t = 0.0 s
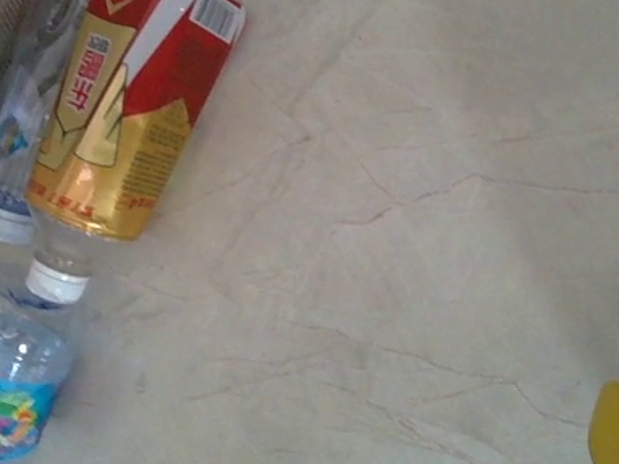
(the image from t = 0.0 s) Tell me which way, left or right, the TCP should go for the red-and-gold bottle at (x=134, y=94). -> left
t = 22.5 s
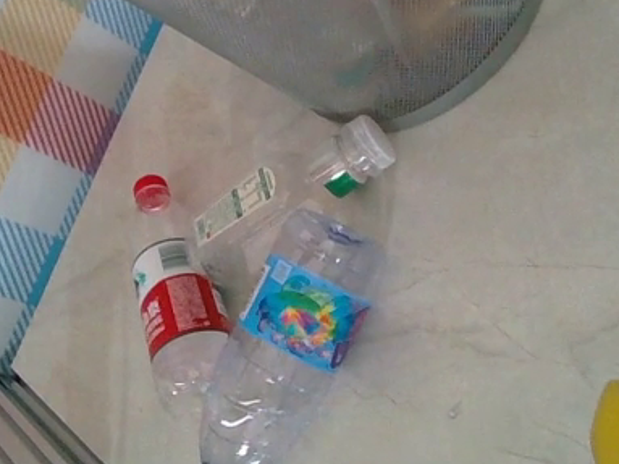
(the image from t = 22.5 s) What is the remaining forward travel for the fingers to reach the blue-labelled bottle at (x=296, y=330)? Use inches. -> 8.9
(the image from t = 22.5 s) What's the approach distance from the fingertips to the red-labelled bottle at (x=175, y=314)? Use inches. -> 11.7
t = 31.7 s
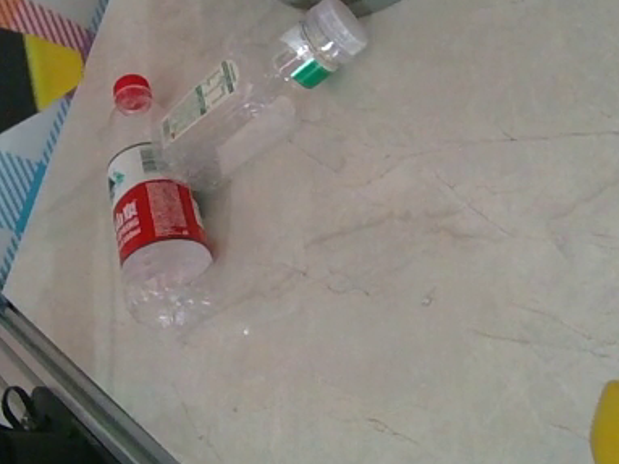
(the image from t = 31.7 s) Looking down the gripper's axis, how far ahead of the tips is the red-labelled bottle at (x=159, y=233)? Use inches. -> 11.6
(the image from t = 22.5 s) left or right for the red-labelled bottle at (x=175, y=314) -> left
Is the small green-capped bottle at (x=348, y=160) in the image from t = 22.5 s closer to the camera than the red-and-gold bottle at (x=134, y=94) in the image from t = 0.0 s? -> No.
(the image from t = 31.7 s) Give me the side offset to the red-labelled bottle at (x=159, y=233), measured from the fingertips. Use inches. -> 2.9 left
